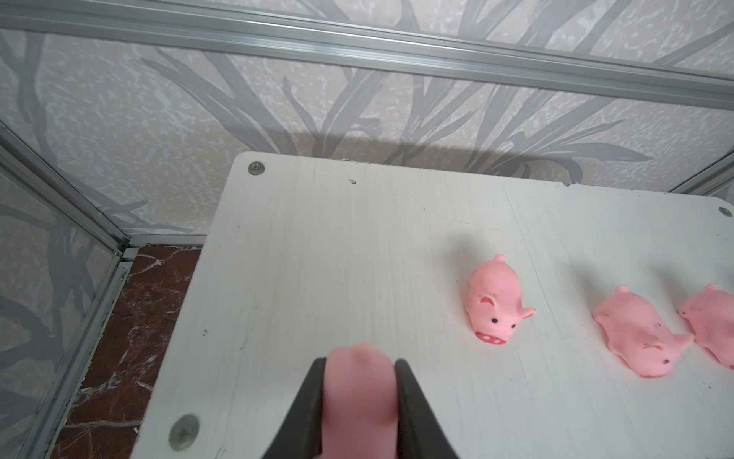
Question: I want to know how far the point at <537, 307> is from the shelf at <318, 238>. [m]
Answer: 0.161m

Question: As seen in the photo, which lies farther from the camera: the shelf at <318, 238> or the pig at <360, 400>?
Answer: the shelf

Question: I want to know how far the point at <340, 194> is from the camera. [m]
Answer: 0.207m

